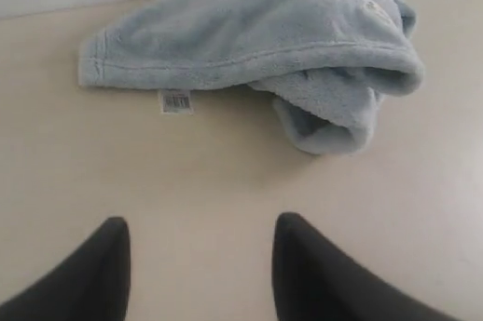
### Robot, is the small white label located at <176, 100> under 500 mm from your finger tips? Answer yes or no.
Yes.

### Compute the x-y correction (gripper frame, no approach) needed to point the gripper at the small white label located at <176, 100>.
0.9 in to the left, 1.2 in down.

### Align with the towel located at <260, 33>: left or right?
Right.

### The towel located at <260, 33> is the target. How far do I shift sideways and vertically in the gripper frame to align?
1.8 in to the right, 1.0 in up.

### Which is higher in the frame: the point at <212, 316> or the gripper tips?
The gripper tips.

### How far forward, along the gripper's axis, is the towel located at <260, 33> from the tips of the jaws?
11.2 in.

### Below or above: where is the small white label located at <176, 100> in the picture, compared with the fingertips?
Above.

